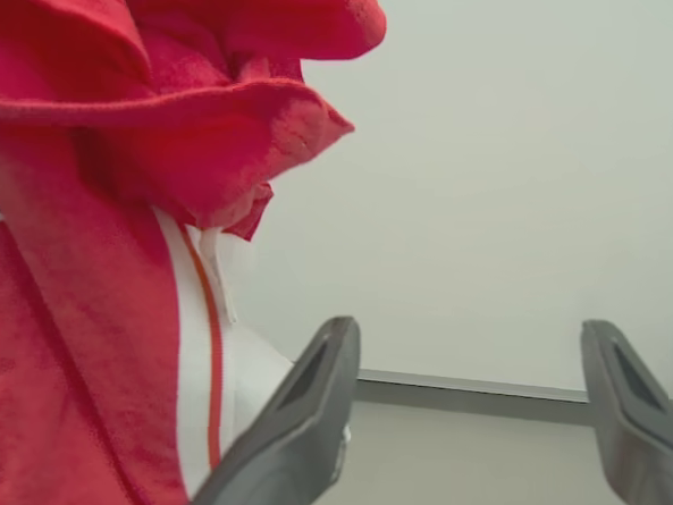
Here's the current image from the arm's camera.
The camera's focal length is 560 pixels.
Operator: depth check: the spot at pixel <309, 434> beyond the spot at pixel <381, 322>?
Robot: Nope
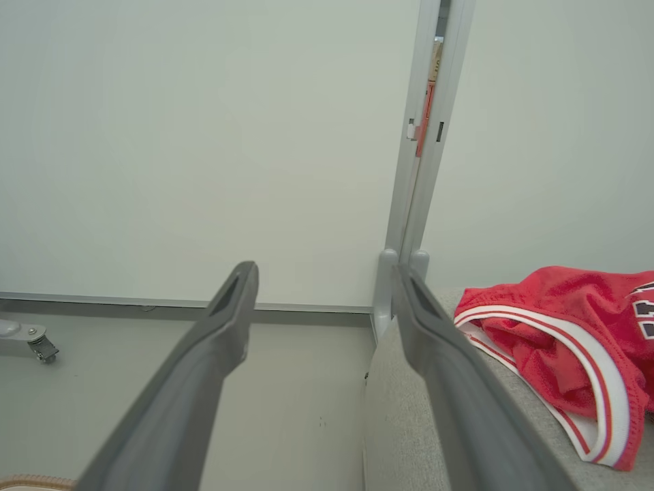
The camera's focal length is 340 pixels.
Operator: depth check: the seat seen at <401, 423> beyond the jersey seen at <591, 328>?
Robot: Yep
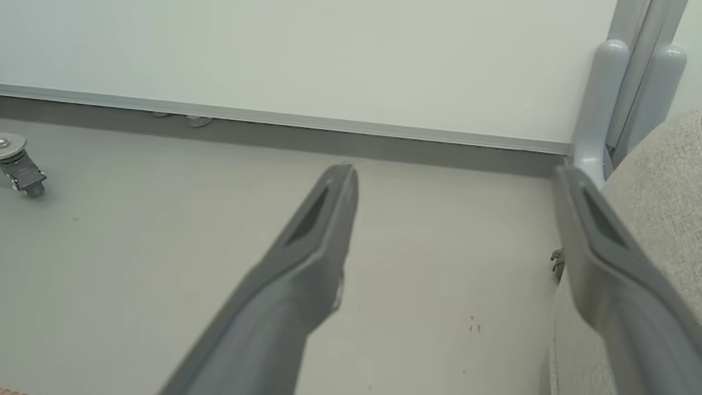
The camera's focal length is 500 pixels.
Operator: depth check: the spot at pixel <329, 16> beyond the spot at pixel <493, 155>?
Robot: Nope
